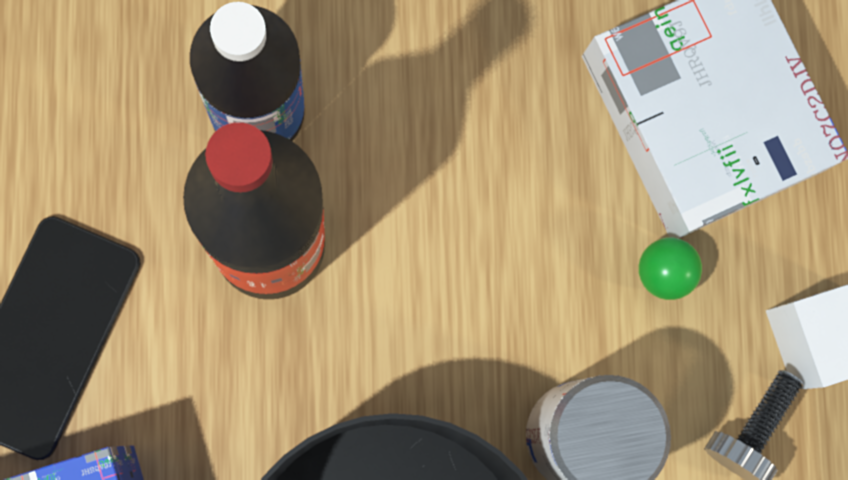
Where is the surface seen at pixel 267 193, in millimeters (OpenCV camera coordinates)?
(-78, -23, 662)

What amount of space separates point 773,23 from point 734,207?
131mm

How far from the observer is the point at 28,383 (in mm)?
882

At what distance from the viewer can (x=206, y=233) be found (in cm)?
71.3

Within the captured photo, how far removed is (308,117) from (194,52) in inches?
6.08

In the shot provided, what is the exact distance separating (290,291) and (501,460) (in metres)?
0.19

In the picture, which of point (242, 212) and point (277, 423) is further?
point (277, 423)

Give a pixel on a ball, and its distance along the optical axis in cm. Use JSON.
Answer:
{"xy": [670, 268], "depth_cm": 88.7}

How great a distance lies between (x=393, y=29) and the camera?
94.2cm

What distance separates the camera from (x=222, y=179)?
2.017ft

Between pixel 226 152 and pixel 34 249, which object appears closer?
pixel 226 152

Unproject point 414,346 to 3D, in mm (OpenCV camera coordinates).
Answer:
(-6, 73, 911)

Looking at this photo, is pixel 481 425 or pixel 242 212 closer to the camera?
pixel 242 212

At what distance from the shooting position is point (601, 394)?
2.638ft

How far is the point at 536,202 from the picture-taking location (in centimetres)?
93.1

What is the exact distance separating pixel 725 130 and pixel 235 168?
40.5 centimetres

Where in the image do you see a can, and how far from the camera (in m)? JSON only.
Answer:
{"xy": [599, 431], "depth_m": 0.801}

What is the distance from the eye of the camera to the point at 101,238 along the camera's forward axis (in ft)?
2.95

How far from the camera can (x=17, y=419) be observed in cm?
87.8
